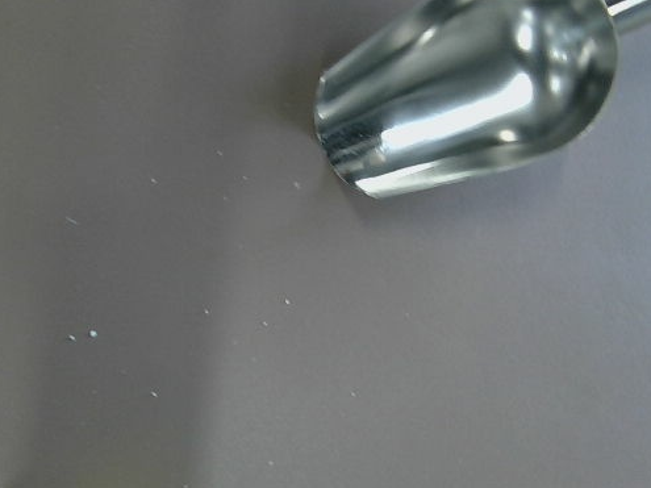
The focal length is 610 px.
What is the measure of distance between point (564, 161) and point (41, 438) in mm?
316

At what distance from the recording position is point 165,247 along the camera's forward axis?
1.056 ft

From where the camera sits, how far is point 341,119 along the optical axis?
0.310 m

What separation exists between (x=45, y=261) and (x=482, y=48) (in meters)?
0.248

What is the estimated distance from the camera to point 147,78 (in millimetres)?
317

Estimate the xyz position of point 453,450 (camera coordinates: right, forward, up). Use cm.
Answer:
(6.9, 33.5, -11.2)

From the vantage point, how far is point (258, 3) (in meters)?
0.317

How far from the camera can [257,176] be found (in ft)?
1.057

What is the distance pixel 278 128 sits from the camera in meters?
0.321

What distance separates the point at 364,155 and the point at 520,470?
0.191 meters

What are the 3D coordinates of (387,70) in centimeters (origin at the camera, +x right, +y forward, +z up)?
(3.1, 29.9, 8.6)

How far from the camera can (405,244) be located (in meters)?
0.328

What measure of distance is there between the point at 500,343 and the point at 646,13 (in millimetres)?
181

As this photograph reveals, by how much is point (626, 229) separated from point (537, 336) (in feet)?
0.252

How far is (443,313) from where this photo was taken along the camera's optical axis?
33.1 centimetres

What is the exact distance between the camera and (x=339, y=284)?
32.7 cm

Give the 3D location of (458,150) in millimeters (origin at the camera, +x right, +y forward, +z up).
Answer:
(67, 304, 47)

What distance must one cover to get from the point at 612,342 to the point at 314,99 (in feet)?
0.689
